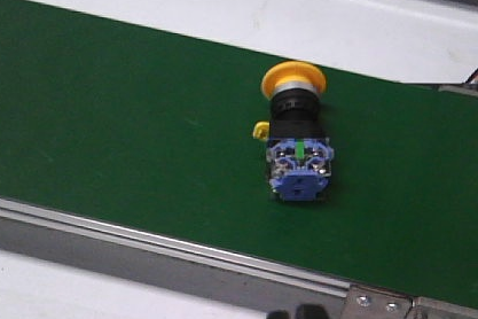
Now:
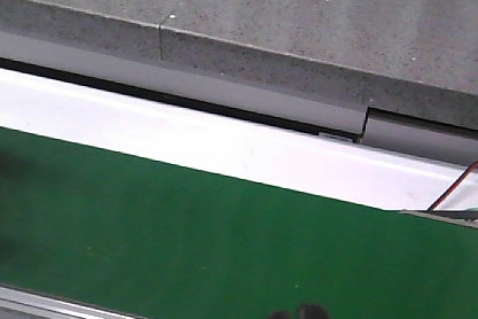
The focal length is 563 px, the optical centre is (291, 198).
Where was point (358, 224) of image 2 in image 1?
[388, 106]
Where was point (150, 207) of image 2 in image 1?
[143, 90]
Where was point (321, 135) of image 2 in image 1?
out of view
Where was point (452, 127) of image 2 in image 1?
out of view
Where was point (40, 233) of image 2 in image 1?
[17, 127]
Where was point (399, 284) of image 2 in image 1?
[434, 182]
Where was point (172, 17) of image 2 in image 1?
out of view
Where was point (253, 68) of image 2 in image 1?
out of view
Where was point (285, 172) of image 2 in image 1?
[305, 30]
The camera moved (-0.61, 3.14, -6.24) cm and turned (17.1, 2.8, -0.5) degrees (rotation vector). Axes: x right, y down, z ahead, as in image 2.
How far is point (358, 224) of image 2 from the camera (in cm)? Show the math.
In image 1: (388, 106)
Lens distortion: small
Corrected for the turn = (388, 106) rotated by (-17.1, -2.8, 0.5) degrees = (359, 276)
Disparity in y = 276 - 224 = 52 px
Pixels from centre = 276 - 198 = 78 px
Depth = (focal length · move down - pixels from centre · move ahead) / disparity = (563 · 3.14 - 78 · (-6.24)) / 52 = (1767.82 - (-486.72)) / 52 = 2254.54 / 52 = 43.4 cm
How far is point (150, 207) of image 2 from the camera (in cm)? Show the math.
In image 1: (143, 90)
Lens distortion: small
Corrected for the turn = (143, 90) rotated by (-17.1, -2.8, 0.5) degrees = (115, 258)
Disparity in y = 258 - 207 = 51 px
Pixels from centre = 258 - 198 = 60 px
Depth = (focal length · move down - pixels from centre · move ahead) / disparity = (563 · 3.14 - 60 · (-6.24)) / 51 = (1767.82 - (-374.4)) / 51 = 2142.22 / 51 = 42.0 cm
